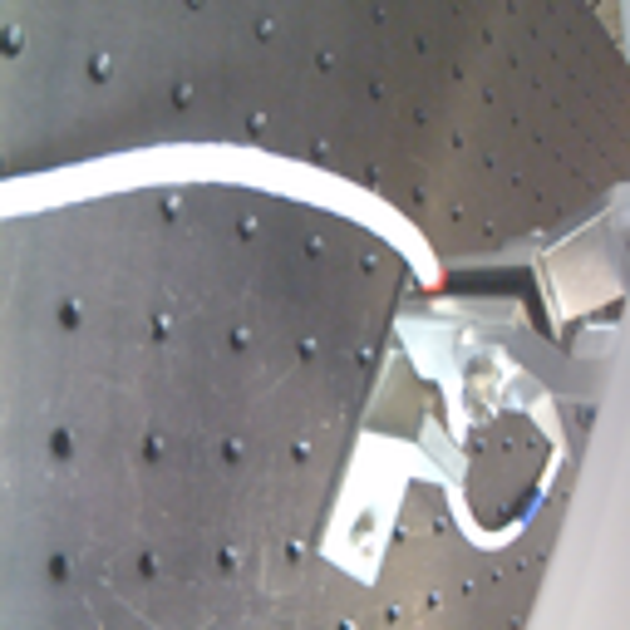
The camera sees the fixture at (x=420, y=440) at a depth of 15.2 cm.
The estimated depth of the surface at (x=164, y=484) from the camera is 13.2 cm.
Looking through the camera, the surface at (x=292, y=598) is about 15.6 cm away.
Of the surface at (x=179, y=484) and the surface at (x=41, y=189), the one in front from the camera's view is the surface at (x=41, y=189).
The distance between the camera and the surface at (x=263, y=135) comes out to 15.2 cm.
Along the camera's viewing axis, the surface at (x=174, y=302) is 13.4 cm out.
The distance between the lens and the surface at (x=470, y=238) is 21.4 cm.
